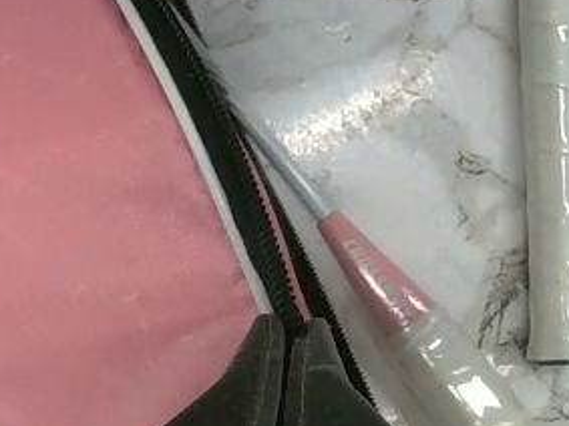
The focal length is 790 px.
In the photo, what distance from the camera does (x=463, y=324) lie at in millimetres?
287

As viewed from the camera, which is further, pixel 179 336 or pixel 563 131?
pixel 563 131

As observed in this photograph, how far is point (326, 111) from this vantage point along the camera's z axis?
0.29 m

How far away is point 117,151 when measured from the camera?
17.0cm

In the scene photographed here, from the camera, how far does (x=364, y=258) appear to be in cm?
27.9

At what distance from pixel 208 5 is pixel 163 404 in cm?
17.3

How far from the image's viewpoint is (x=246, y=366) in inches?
4.61

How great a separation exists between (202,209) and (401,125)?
0.501 feet

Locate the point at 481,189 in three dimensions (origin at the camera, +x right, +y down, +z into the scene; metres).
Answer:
(0.075, -0.009, 0.298)

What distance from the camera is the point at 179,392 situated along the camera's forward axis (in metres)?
0.16

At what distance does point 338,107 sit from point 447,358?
0.10 meters

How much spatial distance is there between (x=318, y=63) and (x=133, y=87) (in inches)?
5.31

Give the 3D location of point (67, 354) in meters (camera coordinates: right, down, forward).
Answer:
(-0.045, 0.030, 0.165)

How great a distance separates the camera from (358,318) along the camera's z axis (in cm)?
28.0

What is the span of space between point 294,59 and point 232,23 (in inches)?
1.03

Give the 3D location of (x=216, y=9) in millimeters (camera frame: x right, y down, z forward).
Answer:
(-25, -74, 291)

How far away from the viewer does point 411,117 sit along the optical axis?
0.30 m

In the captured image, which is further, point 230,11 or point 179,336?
point 230,11

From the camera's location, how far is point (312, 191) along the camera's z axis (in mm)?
283
